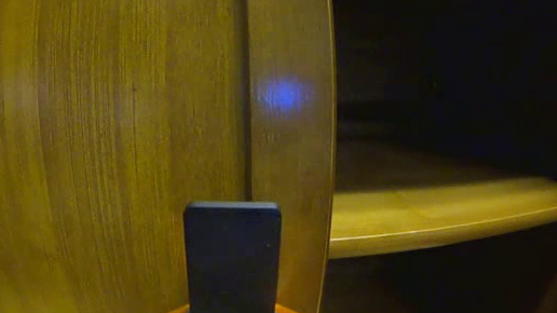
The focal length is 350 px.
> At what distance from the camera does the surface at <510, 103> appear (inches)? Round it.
Somewhere near 13 in.
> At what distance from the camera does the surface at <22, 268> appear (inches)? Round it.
Somewhere near 5 in.
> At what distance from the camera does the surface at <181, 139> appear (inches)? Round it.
Somewhere near 5 in.
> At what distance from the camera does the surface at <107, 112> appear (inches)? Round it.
Somewhere near 5 in.
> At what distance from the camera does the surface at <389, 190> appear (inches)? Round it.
Somewhere near 10 in.
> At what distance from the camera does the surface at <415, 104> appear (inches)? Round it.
Somewhere near 21 in.
